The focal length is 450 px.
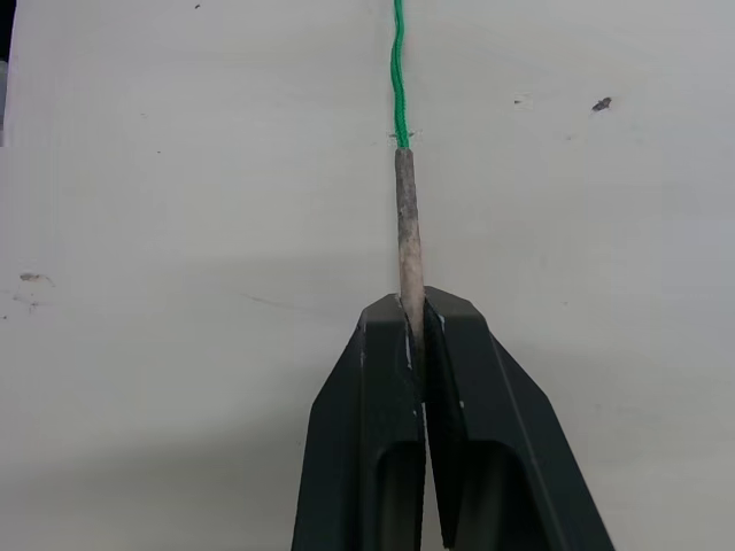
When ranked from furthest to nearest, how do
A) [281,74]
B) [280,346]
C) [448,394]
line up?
[281,74] → [280,346] → [448,394]

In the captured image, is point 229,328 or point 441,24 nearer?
point 229,328

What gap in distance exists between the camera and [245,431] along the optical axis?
94mm

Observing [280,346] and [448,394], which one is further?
[280,346]

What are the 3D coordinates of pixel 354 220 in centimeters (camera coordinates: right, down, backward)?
(-0.3, -1.3, -11.1)

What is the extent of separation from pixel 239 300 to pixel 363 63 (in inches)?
2.97

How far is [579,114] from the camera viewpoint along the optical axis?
0.425 ft

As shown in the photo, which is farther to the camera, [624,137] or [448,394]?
[624,137]

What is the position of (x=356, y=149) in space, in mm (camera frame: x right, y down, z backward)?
(-3, -32, -117)

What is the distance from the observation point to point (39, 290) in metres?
0.10

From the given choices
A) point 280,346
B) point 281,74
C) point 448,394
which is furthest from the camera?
point 281,74

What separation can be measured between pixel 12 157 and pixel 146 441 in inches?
3.23

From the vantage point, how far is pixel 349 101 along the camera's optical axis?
0.12 metres

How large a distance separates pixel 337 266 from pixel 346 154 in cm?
3.1

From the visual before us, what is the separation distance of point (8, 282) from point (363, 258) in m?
0.08

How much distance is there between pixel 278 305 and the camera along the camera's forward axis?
10.5cm

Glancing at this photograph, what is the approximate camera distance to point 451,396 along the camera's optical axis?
0.07 m

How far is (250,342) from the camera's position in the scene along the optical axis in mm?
102

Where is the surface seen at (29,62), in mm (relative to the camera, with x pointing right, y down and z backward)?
(-95, -59, -124)

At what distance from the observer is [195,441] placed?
9.3 centimetres

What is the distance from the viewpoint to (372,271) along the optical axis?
0.351 feet

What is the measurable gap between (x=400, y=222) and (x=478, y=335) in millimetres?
44

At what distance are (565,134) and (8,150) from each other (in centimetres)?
15.0
